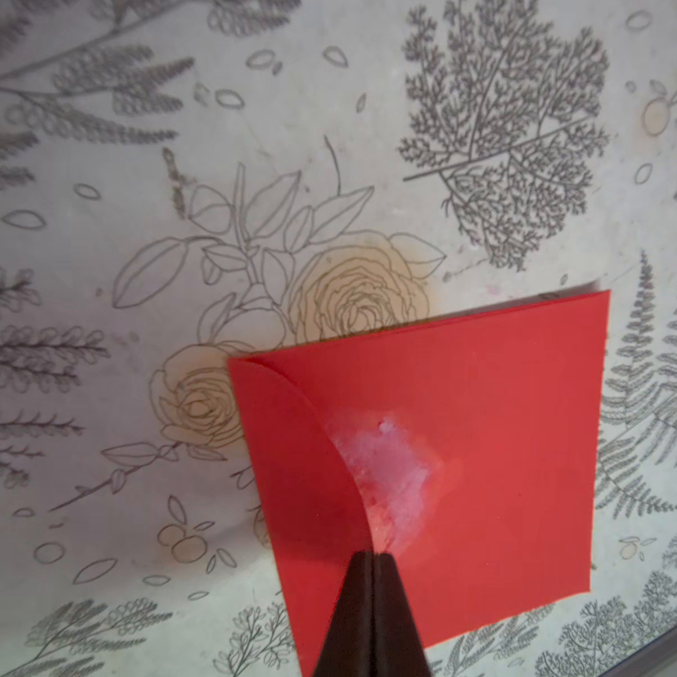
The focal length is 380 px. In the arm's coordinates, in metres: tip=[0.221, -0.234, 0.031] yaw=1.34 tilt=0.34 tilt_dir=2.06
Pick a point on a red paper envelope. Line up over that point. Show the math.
Red paper envelope: at (423, 433)
Going straight down, the gripper lands at: (369, 524)
Error right in the picture ≈ 0.016 m
Error up in the picture ≈ 0.024 m
Picture right, in the arm's axes = (cos(yaw), sin(yaw)) = (cos(1.34), sin(1.34)) = (0.229, 0.973)
Picture up, in the arm's axes = (-sin(yaw), cos(yaw)) = (-0.973, 0.229)
Move = error right × picture right + error up × picture up = 0.016 × (0.229, 0.973) + 0.024 × (-0.973, 0.229) = (-0.020, 0.021) m
New position = tip + move = (0.221, -0.234) + (-0.020, 0.021) = (0.201, -0.213) m
Distance to move = √((-0.020)² + 0.021²) = 0.029 m
Lined up before the move (within 0.02 m)? 0.029 ≥ 0.02, so no
